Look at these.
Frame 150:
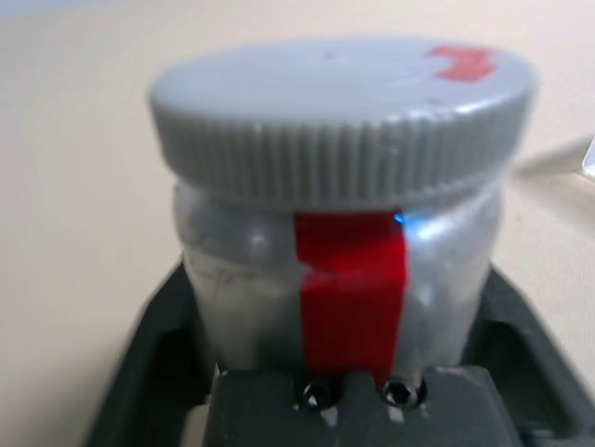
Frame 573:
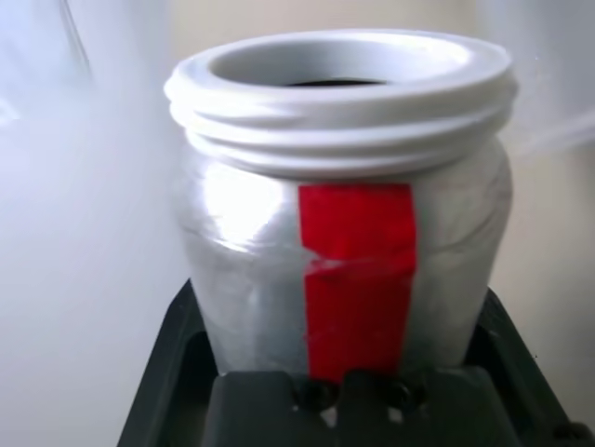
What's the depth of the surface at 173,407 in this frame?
roughly 68 millimeters
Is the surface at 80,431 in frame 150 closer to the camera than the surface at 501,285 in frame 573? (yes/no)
yes
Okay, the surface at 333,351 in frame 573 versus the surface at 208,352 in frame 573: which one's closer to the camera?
the surface at 333,351 in frame 573
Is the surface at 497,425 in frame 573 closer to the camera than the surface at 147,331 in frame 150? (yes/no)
yes
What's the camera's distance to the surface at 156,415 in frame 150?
roughly 70 millimeters
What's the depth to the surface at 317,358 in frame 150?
roughly 66 millimeters
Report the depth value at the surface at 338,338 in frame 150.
roughly 64 millimeters
